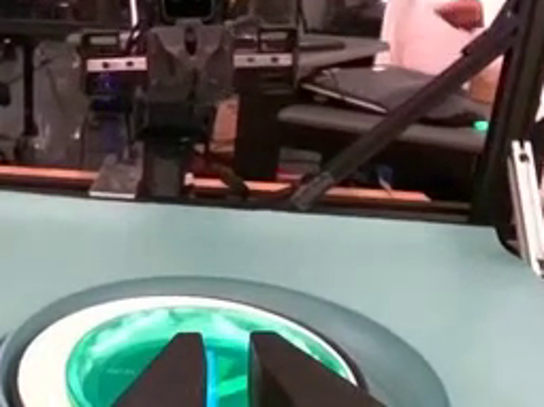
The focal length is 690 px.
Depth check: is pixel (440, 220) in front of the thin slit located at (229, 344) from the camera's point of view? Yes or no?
No.

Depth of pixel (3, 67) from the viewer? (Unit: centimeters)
315.7 centimeters.

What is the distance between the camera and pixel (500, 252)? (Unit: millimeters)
758 millimeters.

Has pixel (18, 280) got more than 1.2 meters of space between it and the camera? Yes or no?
No.

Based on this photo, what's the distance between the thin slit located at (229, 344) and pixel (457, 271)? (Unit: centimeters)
33.1 centimeters.

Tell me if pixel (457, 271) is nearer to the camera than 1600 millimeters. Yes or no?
Yes.

